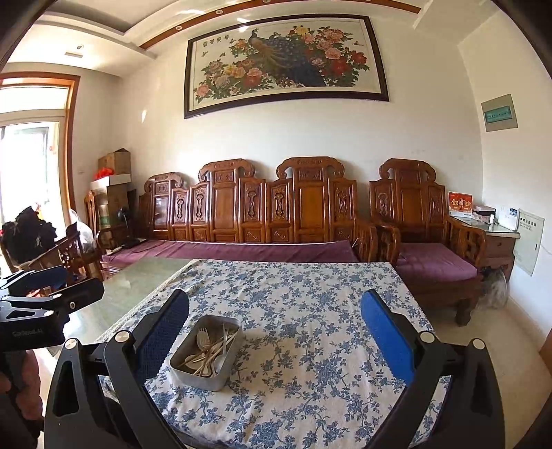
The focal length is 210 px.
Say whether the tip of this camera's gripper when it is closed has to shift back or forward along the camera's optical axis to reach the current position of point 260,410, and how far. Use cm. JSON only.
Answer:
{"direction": "forward", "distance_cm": 17.4}

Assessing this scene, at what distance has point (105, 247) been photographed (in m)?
1.508

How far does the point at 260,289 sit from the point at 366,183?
1.241 metres

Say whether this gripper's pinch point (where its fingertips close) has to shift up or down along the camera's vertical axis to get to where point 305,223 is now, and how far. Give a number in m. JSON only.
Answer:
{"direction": "up", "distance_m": 0.105}

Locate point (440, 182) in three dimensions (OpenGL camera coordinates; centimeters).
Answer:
(140.4, 42.8, -136.2)

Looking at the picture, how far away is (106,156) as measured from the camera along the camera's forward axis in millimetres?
1712

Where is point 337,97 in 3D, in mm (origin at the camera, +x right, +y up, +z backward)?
(499, 1071, -1389)

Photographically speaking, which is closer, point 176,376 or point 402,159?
point 176,376

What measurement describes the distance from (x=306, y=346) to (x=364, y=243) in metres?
0.842

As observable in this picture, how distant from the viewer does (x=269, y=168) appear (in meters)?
1.670

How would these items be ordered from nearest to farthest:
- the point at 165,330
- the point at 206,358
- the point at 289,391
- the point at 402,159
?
the point at 165,330 → the point at 289,391 → the point at 206,358 → the point at 402,159

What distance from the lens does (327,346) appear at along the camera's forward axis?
46.9 cm

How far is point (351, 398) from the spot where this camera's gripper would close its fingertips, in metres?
0.377

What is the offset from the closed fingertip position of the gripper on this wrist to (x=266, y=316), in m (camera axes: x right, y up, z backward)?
(-0.027, -0.217, -0.483)

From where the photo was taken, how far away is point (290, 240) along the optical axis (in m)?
1.622

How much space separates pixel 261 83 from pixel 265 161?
711mm

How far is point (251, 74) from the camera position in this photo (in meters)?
1.454

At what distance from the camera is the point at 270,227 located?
1.651 m

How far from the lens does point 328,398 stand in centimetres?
31.9

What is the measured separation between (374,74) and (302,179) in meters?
1.139

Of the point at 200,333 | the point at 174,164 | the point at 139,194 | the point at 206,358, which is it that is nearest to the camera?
the point at 206,358

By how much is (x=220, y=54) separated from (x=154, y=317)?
2.226 meters

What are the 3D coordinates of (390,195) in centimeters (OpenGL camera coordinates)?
(89.1, 28.7, -144.5)

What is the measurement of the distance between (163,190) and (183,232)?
0.493 metres

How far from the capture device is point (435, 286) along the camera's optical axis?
0.881m

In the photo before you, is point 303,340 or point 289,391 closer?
point 289,391
